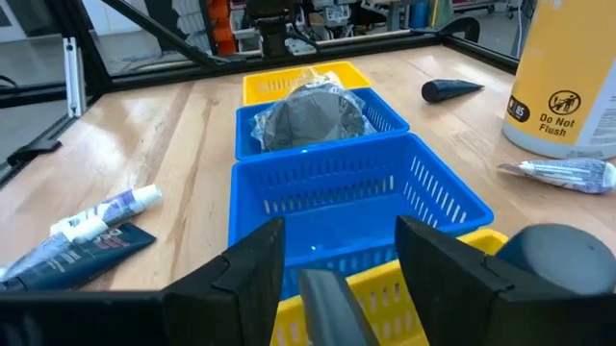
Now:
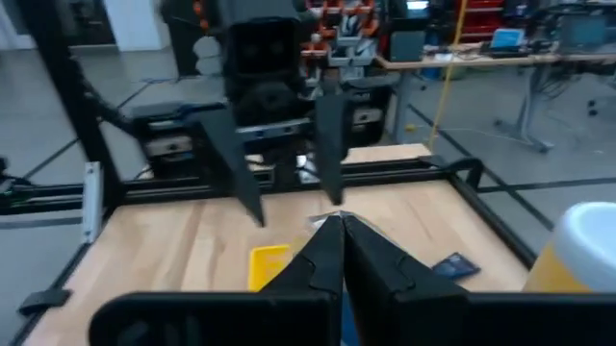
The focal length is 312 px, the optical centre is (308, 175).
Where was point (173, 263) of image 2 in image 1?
[165, 118]
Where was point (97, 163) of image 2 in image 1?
[74, 39]
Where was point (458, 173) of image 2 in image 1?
[454, 34]
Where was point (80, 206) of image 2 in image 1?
[63, 96]
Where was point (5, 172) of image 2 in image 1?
out of view
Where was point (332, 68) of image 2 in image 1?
[316, 12]
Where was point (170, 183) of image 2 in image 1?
[157, 70]
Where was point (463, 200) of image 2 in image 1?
[462, 55]
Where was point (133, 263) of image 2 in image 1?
[123, 123]
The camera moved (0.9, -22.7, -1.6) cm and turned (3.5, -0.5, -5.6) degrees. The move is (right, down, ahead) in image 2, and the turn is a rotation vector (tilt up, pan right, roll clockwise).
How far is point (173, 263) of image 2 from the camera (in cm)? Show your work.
Same point in image 1: (165, 118)
Lens distortion: small
Without the rotation = (165, 118) rotated by (-3.5, 0.5, 5.6) degrees = (175, 124)
Shift in y = 124 − 263 = -139 px
Pixels from centre = 124 − 175 = -51 px
Depth = (focal length × move down − pixels from centre × move ahead) / shift = (312 × (-22.7) − (-51) × (-1.6)) / (-139) = (-7082.4 − 81.6) / (-139) = -7164 / (-139) = 51.5 cm
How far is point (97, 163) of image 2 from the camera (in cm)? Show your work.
Same point in image 1: (74, 39)
Lens distortion: small
Without the rotation = (74, 39) rotated by (-3.5, 0.5, 5.6) degrees = (97, 41)
Shift in y = 41 − 163 = -122 px
Pixels from centre = 41 − 175 = -134 px
Depth = (focal length × move down − pixels from centre × move ahead) / shift = (312 × (-22.7) − (-134) × (-1.6)) / (-122) = (-7082.4 − 214.4) / (-122) = -7296.8 / (-122) = 59.8 cm
